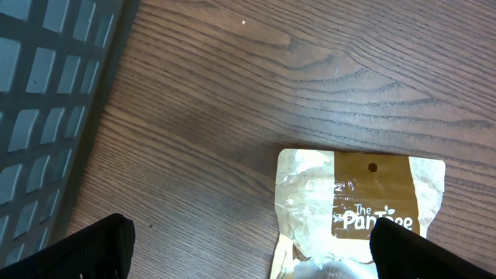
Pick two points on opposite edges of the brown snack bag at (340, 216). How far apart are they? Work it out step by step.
Physical size ~ 13.0 cm
Opposite edges: (276, 213), (431, 221)
Size in pixels = sqrt((431 - 276)**2 + (221 - 213)**2) = 155 px
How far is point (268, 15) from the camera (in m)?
0.221
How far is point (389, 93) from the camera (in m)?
0.220
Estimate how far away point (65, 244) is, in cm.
6.8
